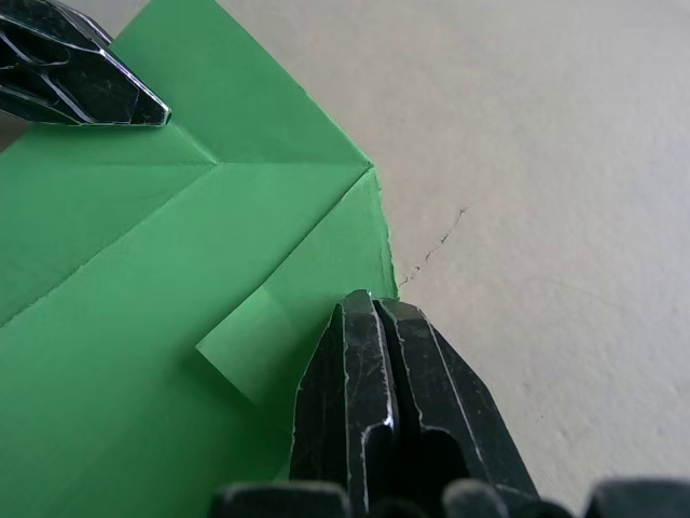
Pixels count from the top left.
How far away does the point at x=114, y=127 sit from the point where this was shot?
A) 5.7 cm
B) 12.0 cm
Answer: B)
what's the gap in depth from the point at x=243, y=325 to the point at x=663, y=206
A) 0.5 cm
B) 1.1 cm
C) 2.2 cm
D) 0.3 cm
Answer: C)
Find which of the point at x=270, y=95 and the point at x=135, y=438 lies farther from the camera.
A) the point at x=270, y=95
B) the point at x=135, y=438
Answer: A)
distance from the point at x=114, y=127 to the point at x=243, y=325?
A) 7.0 cm
B) 15.1 cm
Answer: A)
What is the depth value of the point at x=375, y=131?
A) 7.7 cm
B) 12.9 cm
Answer: B)
